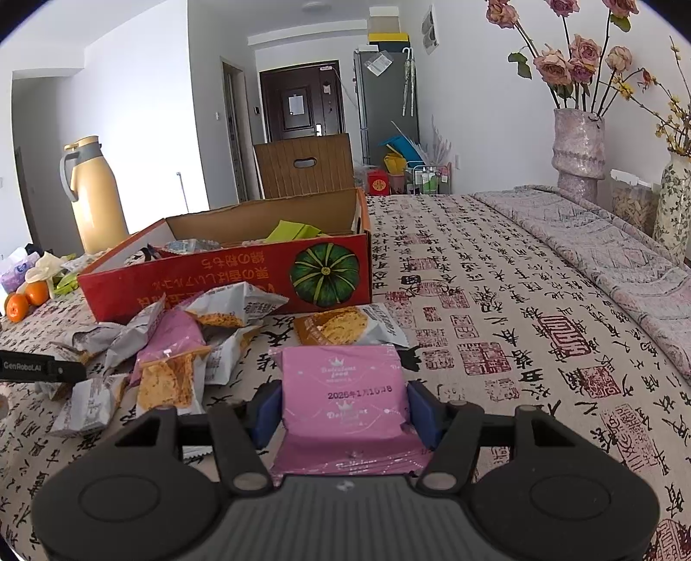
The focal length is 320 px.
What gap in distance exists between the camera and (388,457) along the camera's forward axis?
0.380ft

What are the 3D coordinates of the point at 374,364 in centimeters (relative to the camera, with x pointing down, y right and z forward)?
(2.3, 1.2, 13.7)

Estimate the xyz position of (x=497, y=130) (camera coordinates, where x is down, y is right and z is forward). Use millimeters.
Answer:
(-773, 643, 1099)

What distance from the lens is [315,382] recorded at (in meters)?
0.13

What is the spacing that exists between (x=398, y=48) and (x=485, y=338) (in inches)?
127.70

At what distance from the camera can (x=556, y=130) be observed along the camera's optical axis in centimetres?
50.7

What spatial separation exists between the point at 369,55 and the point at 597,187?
2.76m

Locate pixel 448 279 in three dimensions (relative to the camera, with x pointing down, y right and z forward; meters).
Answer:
(-0.034, 0.105, 0.319)

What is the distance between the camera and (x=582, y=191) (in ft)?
1.69

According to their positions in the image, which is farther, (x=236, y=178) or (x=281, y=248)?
(x=236, y=178)

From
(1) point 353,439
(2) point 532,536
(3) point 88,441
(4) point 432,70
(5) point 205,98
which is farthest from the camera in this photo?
(5) point 205,98

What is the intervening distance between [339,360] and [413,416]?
41mm

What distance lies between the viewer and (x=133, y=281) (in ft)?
0.87

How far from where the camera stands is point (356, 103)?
12.798 feet

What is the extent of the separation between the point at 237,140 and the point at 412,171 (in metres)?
2.40

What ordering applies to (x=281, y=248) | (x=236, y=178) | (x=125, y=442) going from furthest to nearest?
(x=236, y=178) > (x=281, y=248) > (x=125, y=442)

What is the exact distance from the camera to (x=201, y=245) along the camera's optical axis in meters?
0.35

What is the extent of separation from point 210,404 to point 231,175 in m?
3.49

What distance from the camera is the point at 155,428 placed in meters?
0.07

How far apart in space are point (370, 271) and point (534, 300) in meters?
0.16

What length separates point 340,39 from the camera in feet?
10.90

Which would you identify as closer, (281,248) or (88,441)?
(88,441)

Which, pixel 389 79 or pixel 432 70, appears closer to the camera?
pixel 432 70
